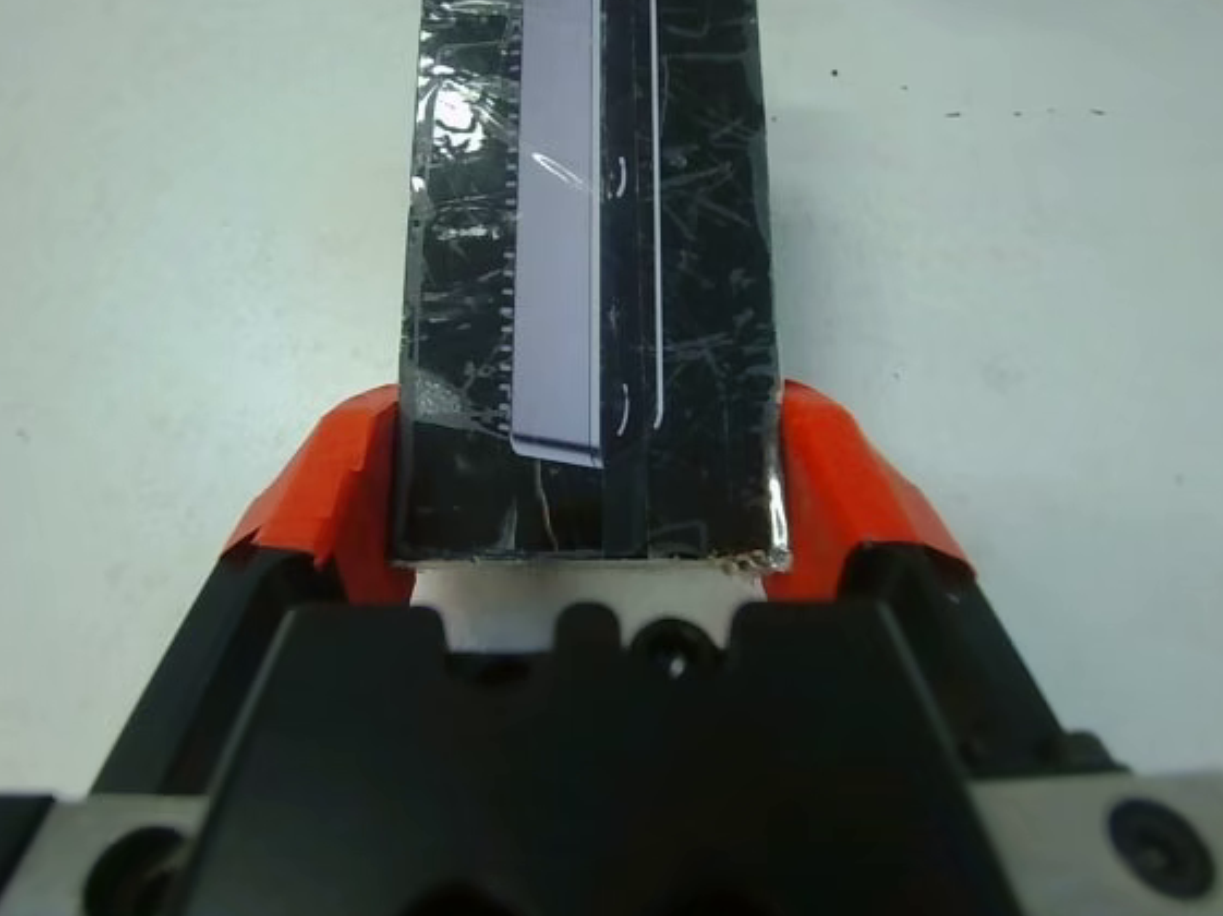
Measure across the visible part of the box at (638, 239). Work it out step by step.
Physical size: about 6.1 cm
Endpoints: (410, 239), (768, 239)
Size in the image = 768 - 410 = 358 px
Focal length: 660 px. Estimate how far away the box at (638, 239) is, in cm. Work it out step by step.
Distance from the camera = focal length * physical size / size in the image = 660 * 6.1 / 358 = 11.2 cm
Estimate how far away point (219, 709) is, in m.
0.065
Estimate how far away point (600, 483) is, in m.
0.102
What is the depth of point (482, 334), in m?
0.109
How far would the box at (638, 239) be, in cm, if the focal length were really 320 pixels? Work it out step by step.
Distance from the camera = focal length * physical size / size in the image = 320 * 6.1 / 358 = 5.5 cm
